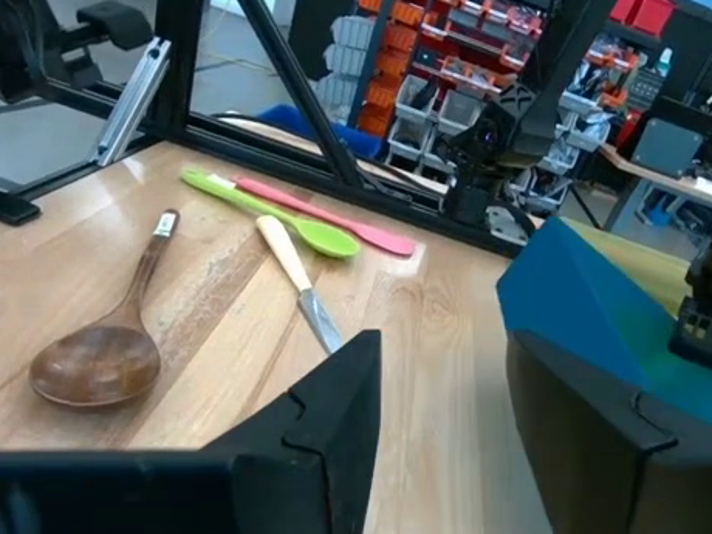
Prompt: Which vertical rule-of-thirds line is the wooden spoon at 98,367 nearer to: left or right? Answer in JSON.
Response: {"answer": "left"}

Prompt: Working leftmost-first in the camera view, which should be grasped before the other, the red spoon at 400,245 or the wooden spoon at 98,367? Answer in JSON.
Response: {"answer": "the wooden spoon"}

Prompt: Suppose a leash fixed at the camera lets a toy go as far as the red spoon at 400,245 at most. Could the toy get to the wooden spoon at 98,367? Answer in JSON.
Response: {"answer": "yes"}

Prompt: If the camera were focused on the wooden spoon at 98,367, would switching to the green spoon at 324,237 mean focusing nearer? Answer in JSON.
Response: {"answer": "no"}

